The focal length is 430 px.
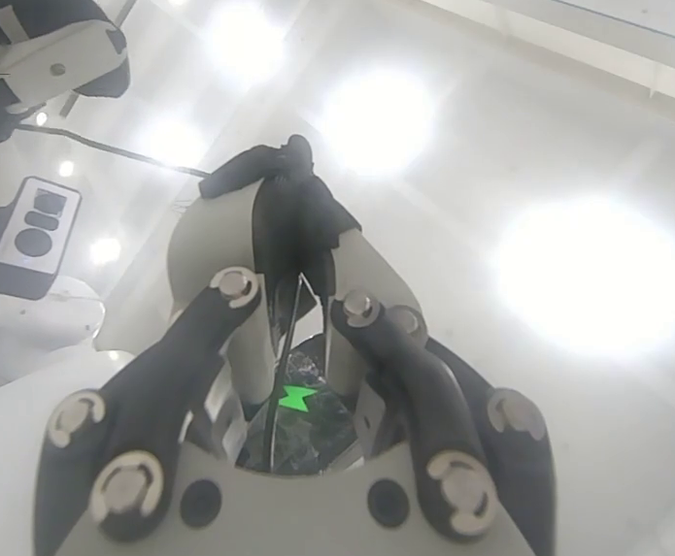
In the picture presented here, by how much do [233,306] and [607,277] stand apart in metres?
2.25

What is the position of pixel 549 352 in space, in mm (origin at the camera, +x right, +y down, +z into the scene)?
(1043, 327, 2373)

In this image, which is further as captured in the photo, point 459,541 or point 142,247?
point 142,247

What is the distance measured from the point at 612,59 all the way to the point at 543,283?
1152 mm

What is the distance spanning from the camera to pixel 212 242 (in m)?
0.12

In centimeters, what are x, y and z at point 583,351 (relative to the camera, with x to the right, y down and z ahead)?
(115.7, 30.6, 227.7)

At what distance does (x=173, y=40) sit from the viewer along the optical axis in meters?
4.58

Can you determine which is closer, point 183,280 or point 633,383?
point 183,280

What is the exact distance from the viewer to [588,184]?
2405mm

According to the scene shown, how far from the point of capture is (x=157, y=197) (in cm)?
444.7

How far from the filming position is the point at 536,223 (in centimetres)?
241.6

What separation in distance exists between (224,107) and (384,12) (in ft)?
6.04

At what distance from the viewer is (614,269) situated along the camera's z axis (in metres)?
2.01

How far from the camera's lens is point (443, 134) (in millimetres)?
2898

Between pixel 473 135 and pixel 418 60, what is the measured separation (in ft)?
2.55

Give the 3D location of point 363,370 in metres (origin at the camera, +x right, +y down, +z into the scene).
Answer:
(0.005, 0.018, 0.100)

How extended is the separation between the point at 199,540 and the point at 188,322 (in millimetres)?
39

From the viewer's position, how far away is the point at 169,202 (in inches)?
171.08

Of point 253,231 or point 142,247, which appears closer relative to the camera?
point 253,231

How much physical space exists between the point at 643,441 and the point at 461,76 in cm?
225.7

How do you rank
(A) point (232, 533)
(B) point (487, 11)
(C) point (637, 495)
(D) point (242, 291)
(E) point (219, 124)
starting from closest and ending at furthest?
(A) point (232, 533), (D) point (242, 291), (C) point (637, 495), (B) point (487, 11), (E) point (219, 124)

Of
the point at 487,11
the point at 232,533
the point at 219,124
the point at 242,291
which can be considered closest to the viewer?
the point at 232,533

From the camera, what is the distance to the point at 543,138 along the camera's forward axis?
2.58 m
